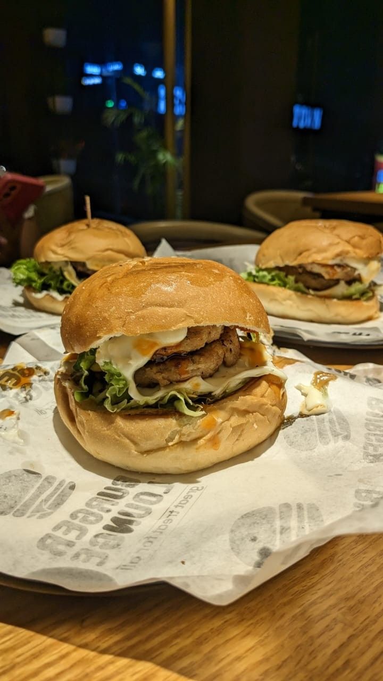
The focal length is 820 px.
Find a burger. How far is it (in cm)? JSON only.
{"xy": [167, 366], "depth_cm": 39.6}
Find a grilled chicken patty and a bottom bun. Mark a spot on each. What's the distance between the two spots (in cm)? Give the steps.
Grilled chicken patty: at (193, 362), depth ~ 39.8 cm
Bottom bun: at (175, 429), depth ~ 38.1 cm
Difference across the image ~ 3.2 cm
Depth difference = 39.8 - 38.1 = 1.7 cm
Total distance = sqrt(difference across the image**2 + depth difference**2) = sqrt(3.2**2 + 1.7**2) = 3.6 cm
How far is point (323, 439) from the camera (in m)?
0.401
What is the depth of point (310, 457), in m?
0.391
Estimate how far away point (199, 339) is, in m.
0.400
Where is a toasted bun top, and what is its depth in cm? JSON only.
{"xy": [157, 300], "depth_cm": 38.4}
